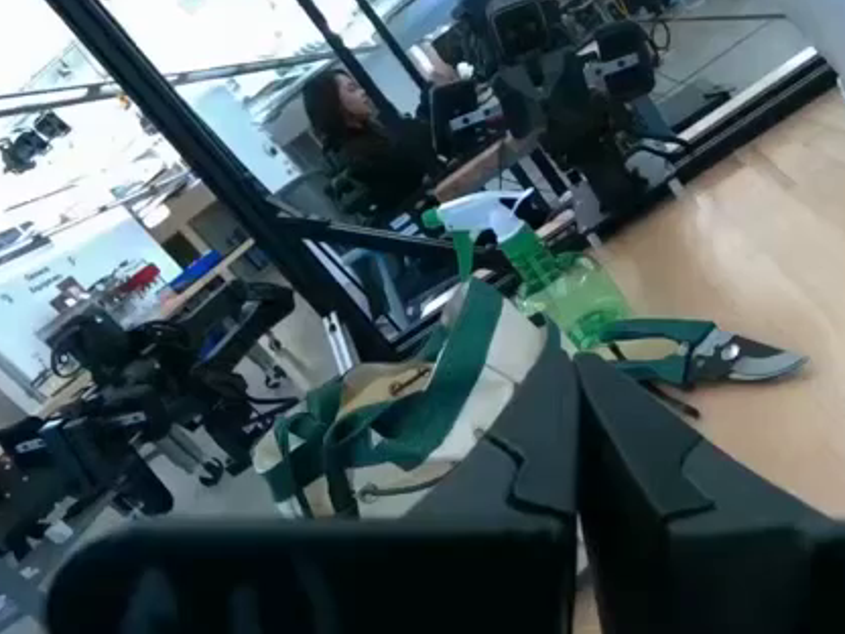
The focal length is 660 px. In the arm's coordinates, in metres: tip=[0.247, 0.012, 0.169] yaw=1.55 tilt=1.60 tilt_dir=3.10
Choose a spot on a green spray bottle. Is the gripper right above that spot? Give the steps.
Green spray bottle: at (569, 293)
Spot straight below the gripper: below the picture
Error right in the picture ~ -0.054 m
Error up in the picture ~ 0.419 m
Picture right, in the arm's axes = (cos(yaw), sin(yaw)) = (cos(1.55), sin(1.55)) = (0.021, 1.000)
Picture up, in the arm's axes = (-sin(yaw), cos(yaw)) = (-1.000, 0.021)
Move = error right * picture right + error up * picture up = -0.054 * (0.021, 1.000) + 0.419 * (-1.000, 0.021) = (-0.420, -0.045) m
Goal = tip + move = (0.247, 0.012) + (-0.420, -0.045) = (-0.173, -0.033) m
Distance to move = sqrt((-0.420)**2 + (-0.045)**2) = 0.422 m
Lined up (within 0.02 m)? 0.422 >= 0.02, so no
